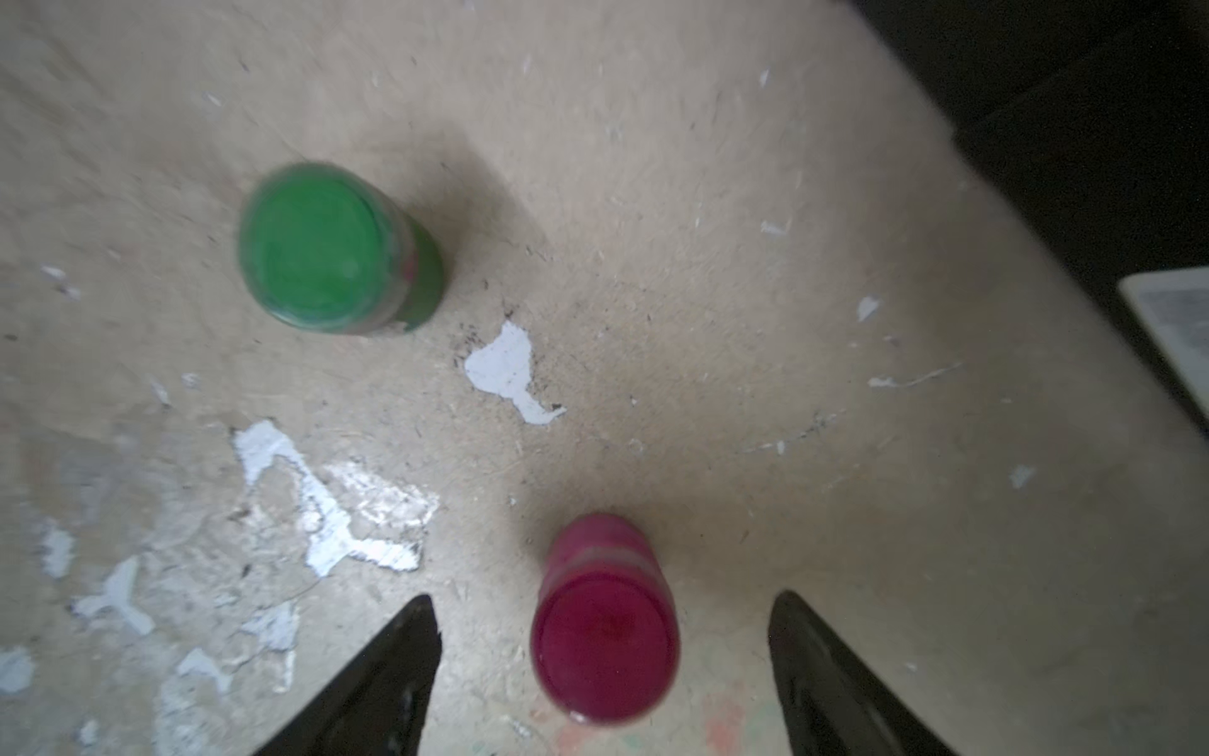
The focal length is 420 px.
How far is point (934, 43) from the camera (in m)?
0.113
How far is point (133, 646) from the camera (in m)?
0.123
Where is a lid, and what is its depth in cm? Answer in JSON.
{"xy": [606, 639], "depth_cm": 9.9}
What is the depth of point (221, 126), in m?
0.120
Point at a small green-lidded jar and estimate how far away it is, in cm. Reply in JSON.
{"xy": [342, 269], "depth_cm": 8.9}
